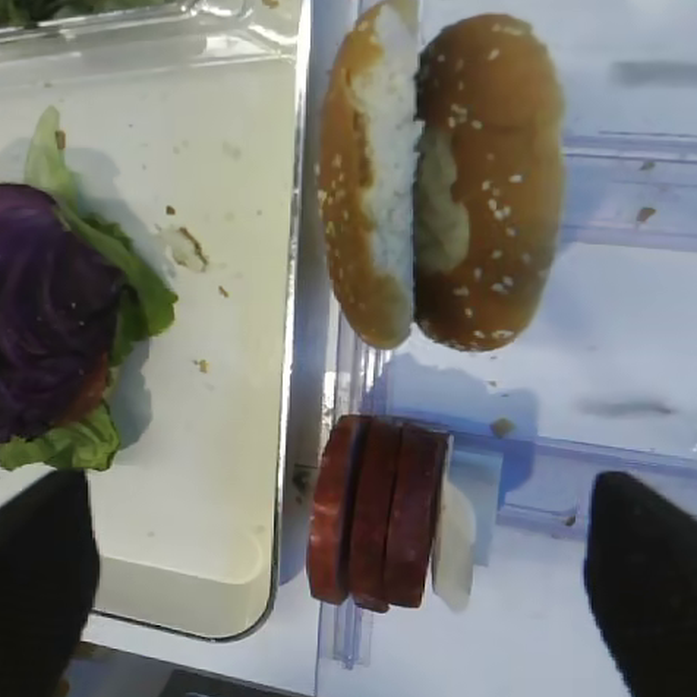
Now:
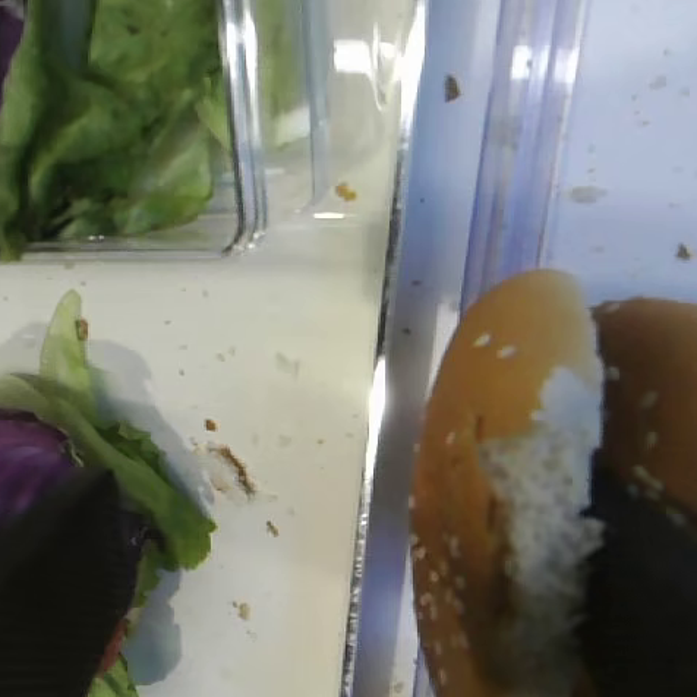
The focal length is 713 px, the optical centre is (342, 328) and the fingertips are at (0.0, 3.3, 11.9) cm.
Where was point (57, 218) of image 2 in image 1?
[50, 4]
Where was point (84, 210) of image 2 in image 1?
out of view
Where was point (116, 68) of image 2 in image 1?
out of view
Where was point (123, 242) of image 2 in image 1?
[104, 16]
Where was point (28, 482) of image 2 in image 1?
[27, 239]
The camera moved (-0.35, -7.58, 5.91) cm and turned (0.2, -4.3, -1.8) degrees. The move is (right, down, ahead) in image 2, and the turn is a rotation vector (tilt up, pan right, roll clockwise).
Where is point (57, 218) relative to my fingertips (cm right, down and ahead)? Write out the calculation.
In image 1: (50, 4)
Lens distortion: small
Without the rotation = (50, 4) rotated by (-0.2, 4.3, 1.8) degrees = (121, 8)
Shift in y = 8 - 218 = -210 px
Pixels from centre = 8 - 328 = -320 px
Depth = (focal length * move down - pixels from centre * move ahead) / shift = (713 * (-7.58) - (-320) * 5.91) / (-210) = (-5404.54 - (-1891.2)) / (-210) = -3513.34 / (-210) = 16.7 cm
Right of the camera = (x - centre x) * depth / focal length = (57 - 342) * 16.7 / 713 = -6.7 cm
Down from the camera = (y - centre y) * depth / focal length = (218 - 328) * 16.7 / 713 = -2.6 cm
Offset = (right, down, depth) - fingertips = (-6.7, -2.6, 16.7) - (0.0, 3.3, 11.9) = (-6.7, -5.9, 4.8) cm
Between the fingers? no
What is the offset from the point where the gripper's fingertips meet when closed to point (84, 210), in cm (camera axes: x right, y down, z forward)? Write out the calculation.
In image 1: out of view, so can't triangulate
Depth by eye: about 17.1 cm
Right of the camera = (x - centre x) * depth / focal length = (84 - 342) * 17.1 / 713 = -6.2 cm
Down from the camera = (y - centre y) * depth / focal length = (210 - 328) * 17.1 / 713 = -2.8 cm
Offset = (right, down, depth) - fingertips = (-6.2, -2.8, 17.1) - (0.0, 3.3, 11.9) = (-6.2, -6.1, 5.2) cm
Between the fingers? no
